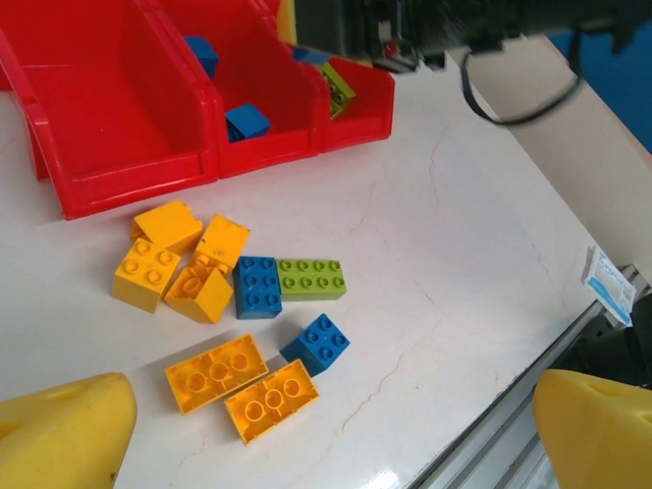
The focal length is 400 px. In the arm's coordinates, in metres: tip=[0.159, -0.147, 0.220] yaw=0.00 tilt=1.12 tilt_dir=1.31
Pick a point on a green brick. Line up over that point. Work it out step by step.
Green brick: pixel (307, 279)
Spot straight below the gripper: (178, 470)
Offset right in the image: about 0.074 m
Offset up in the image: about 0.144 m
Image right, in the arm's axes = (cos(yaw), sin(yaw)) = (cos(0.00), sin(0.00)) = (1.000, 0.000)
Image up, in the arm's axes = (-sin(yaw), cos(yaw)) = (0.000, 1.000)
Move = offset right * image right + offset up * image up = 0.074 * (1.000, 0.000) + 0.144 * (0.000, 1.000) = (0.074, 0.144) m
New position = tip + move = (0.159, -0.147) + (0.074, 0.144) = (0.233, -0.003) m
Distance to move = sqrt(0.074^2 + 0.144^2) = 0.162 m
Lined up before the move (within 0.02 m)? 0.162 >= 0.02, so no
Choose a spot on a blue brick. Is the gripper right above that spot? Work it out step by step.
Blue brick: pixel (207, 53)
Spot straight below the gripper: (178, 470)
Offset right in the image: about -0.052 m (measured parallel to the ground, though from here the point appears right of the landing spot)
Offset up in the image: about 0.368 m
Image right, in the arm's axes = (cos(yaw), sin(yaw)) = (cos(0.00), sin(0.00)) = (1.000, 0.000)
Image up, in the arm's axes = (-sin(yaw), cos(yaw)) = (0.000, 1.000)
Move = offset right * image right + offset up * image up = -0.052 * (1.000, 0.000) + 0.368 * (0.000, 1.000) = (-0.052, 0.368) m
New position = tip + move = (0.159, -0.147) + (-0.052, 0.368) = (0.107, 0.221) m
Distance to move = sqrt((-0.052)^2 + 0.368^2) = 0.372 m
Lined up (within 0.02 m)? 0.372 >= 0.02, so no
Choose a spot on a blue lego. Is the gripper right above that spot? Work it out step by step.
Blue lego: pixel (318, 346)
Spot straight below the gripper: (178, 470)
Offset right in the image: about 0.078 m
Offset up in the image: about 0.081 m
Image right, in the arm's axes = (cos(yaw), sin(yaw)) = (cos(0.00), sin(0.00)) = (1.000, 0.000)
Image up, in the arm's axes = (-sin(yaw), cos(yaw)) = (0.000, 1.000)
Move = offset right * image right + offset up * image up = 0.078 * (1.000, 0.000) + 0.081 * (0.000, 1.000) = (0.078, 0.081) m
New position = tip + move = (0.159, -0.147) + (0.078, 0.081) = (0.237, -0.066) m
Distance to move = sqrt(0.078^2 + 0.081^2) = 0.112 m
Lined up (within 0.02 m)? 0.112 >= 0.02, so no
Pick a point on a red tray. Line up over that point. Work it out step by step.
Red tray: pixel (123, 107)
Spot straight below the gripper: (178, 470)
Offset right in the image: about -0.108 m
Offset up in the image: about 0.286 m
Image right, in the arm's axes = (cos(yaw), sin(yaw)) = (cos(0.00), sin(0.00)) = (1.000, 0.000)
Image up, in the arm's axes = (-sin(yaw), cos(yaw)) = (0.000, 1.000)
Move = offset right * image right + offset up * image up = -0.108 * (1.000, 0.000) + 0.286 * (0.000, 1.000) = (-0.108, 0.286) m
New position = tip + move = (0.159, -0.147) + (-0.108, 0.286) = (0.051, 0.139) m
Distance to move = sqrt((-0.108)^2 + 0.286^2) = 0.306 m
Lined up before the move (within 0.02 m)? 0.306 >= 0.02, so no
